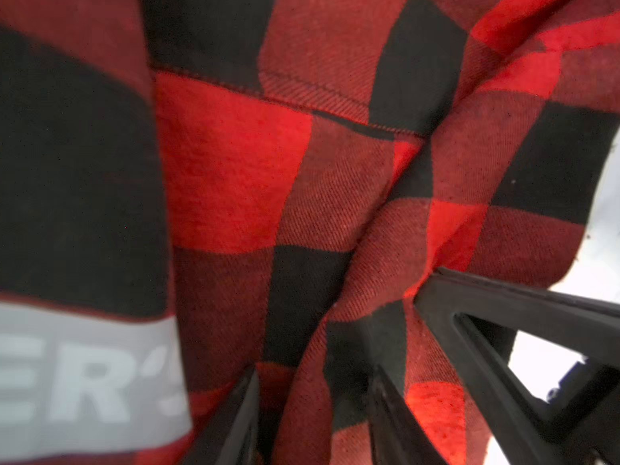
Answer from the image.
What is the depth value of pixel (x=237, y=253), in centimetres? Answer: 8.7 centimetres
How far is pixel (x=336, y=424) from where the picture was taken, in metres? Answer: 0.090 metres
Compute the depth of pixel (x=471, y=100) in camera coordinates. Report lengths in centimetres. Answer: 9.8 centimetres
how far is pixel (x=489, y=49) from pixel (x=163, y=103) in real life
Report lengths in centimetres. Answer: 12.1 centimetres
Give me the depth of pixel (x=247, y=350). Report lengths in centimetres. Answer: 9.2 centimetres
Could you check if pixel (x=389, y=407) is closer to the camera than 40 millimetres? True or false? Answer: False
